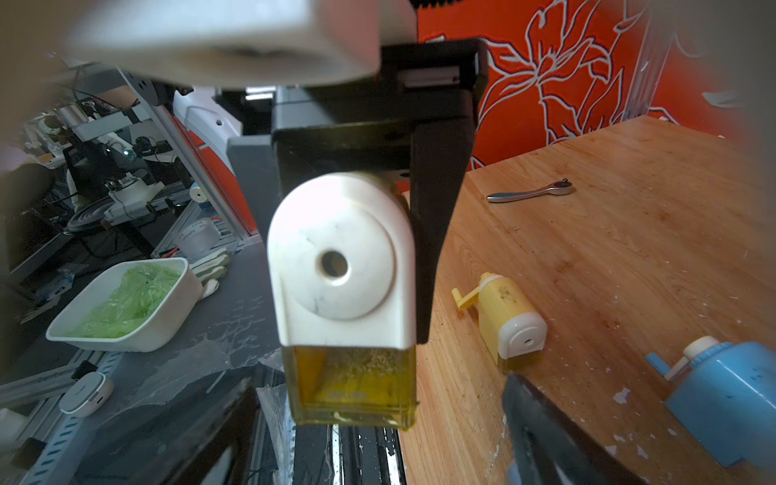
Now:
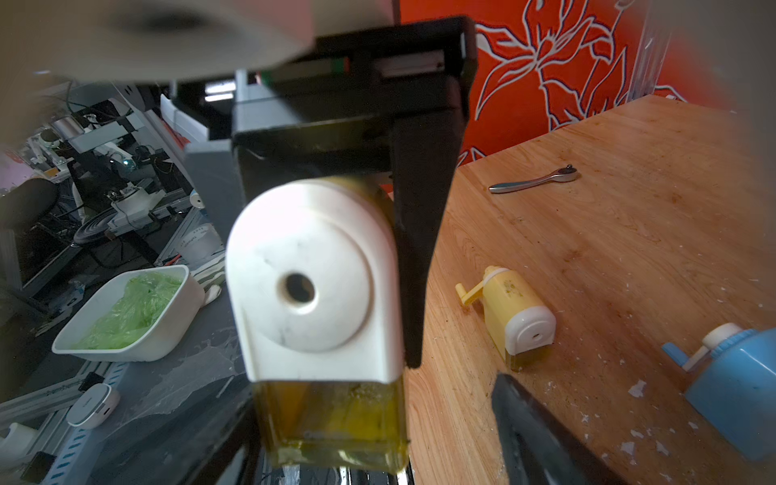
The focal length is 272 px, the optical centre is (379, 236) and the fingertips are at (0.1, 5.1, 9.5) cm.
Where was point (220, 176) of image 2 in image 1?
[260, 166]
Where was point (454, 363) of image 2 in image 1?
[447, 365]
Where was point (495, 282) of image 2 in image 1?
[491, 288]
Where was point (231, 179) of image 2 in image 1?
[269, 170]
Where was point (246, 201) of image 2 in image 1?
[284, 189]
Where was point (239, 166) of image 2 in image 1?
[277, 159]
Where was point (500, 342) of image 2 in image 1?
[492, 346]
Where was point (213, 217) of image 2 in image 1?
[248, 204]
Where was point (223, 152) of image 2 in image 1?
[263, 146]
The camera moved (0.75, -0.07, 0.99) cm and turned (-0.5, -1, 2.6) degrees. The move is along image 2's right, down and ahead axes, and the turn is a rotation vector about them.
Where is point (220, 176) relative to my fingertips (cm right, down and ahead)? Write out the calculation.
Same point in image 1: (260, 166)
Lens distortion: small
With the camera's turn undone = (260, 166) rotated by (0.5, 1, -2.6) degrees = (262, 169)
Parallax in x = 262 - 220 = 42 px
Pixels from centre = 262 - 379 = -117 px
Depth = (focal length · move right - pixels from centre · move ahead) / parallax = (272 · 0.75 - (-117) · 0.99) / 42 = (204 - (-115.83)) / 42 = 319.83 / 42 = 7.6 cm
Right of the camera = (x - centre x) · depth / focal length = (220 - 379) · 7.6 / 272 = -4.4 cm
Down from the camera = (y - centre y) · depth / focal length = (176 - 236) · 7.6 / 272 = -1.7 cm
From the fingertips = (right, down, depth) - fingertips = (-4.4, -1.7, 7.6) - (0.1, 5.1, 9.5) = (-4.5, -6.8, -1.9) cm
Between the fingers? no
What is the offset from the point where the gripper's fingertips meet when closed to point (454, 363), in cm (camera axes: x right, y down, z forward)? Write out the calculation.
Same point in image 1: (447, 365)
Lens distortion: small
With the camera's turn undone = (447, 365) rotated by (0.5, 1, -2.6) degrees = (458, 359)
Parallax in x = 458 - 454 = 4 px, too small to triangulate
Estimated depth ≈ 32.6 cm
Right of the camera ≈ 9.0 cm
Down from the camera ≈ 14.2 cm
From the fingertips = (right, down, depth) - fingertips = (9.0, 14.2, 32.6) - (0.1, 5.1, 9.5) = (8.9, 9.1, 23.1) cm
Between the fingers? no
